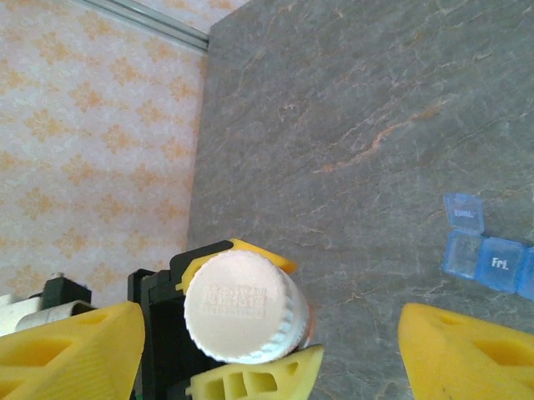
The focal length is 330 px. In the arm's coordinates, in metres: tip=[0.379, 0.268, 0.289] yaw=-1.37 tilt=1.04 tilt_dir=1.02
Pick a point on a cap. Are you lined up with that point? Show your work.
Cap: at (242, 307)
Spot straight below the gripper: (522, 278)
Error right in the image ≈ -0.031 m
Error up in the image ≈ -0.001 m
Image right, in the arm's axes = (cos(yaw), sin(yaw)) = (cos(-1.37), sin(-1.37)) = (0.199, -0.980)
Image up, in the arm's axes = (-sin(yaw), cos(yaw)) = (0.980, 0.199)
Move = error right × image right + error up × image up = -0.031 × (0.199, -0.980) + (-0.001) × (0.980, 0.199) = (-0.007, 0.030) m
Goal = tip + move = (0.379, 0.268) + (-0.007, 0.030) = (0.372, 0.298) m
Length of the move = √((-0.007)² + 0.030²) = 0.031 m
Lined up (within 0.02 m)? 0.031 ≥ 0.02, so no
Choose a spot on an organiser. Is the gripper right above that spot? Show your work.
Organiser: at (488, 254)
Spot straight below the gripper: (522, 278)
Error right in the image ≈ -0.020 m
Error up in the image ≈ 0.018 m
Image right, in the arm's axes = (cos(yaw), sin(yaw)) = (cos(-1.37), sin(-1.37)) = (0.199, -0.980)
Image up, in the arm's axes = (-sin(yaw), cos(yaw)) = (0.980, 0.199)
Move = error right × image right + error up × image up = -0.020 × (0.199, -0.980) + 0.018 × (0.980, 0.199) = (0.014, 0.023) m
Goal = tip + move = (0.379, 0.268) + (0.014, 0.023) = (0.393, 0.291) m
Length of the move = √(0.014² + 0.023²) = 0.027 m
Lined up (within 0.02 m)? 0.027 ≥ 0.02, so no
